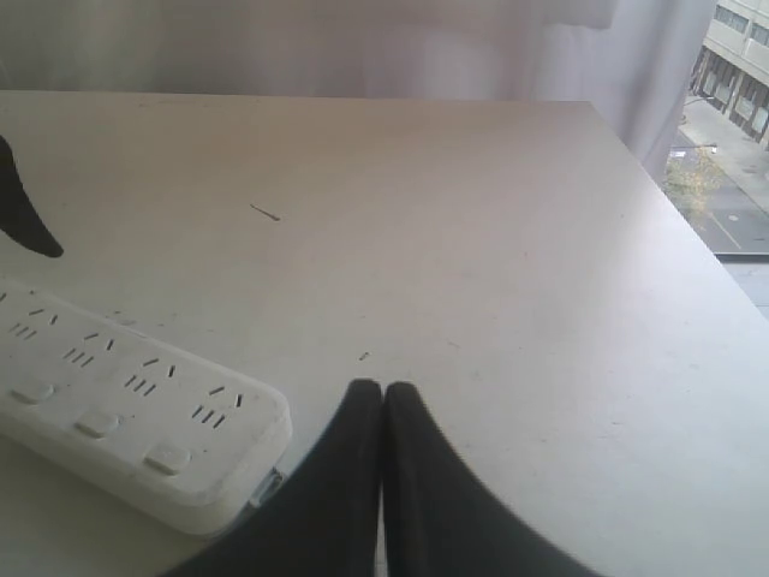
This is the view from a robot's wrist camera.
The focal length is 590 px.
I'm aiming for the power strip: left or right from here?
left
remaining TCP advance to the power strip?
9.3 cm
